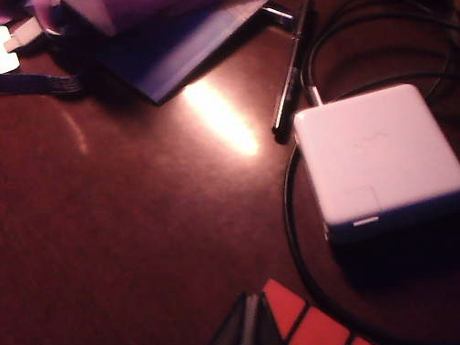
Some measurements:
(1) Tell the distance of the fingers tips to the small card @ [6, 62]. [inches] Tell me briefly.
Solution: Roughly 13.7in.
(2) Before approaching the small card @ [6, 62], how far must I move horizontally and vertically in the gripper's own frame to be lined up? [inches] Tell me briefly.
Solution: It's 9.1in to the left and 1.7in down.
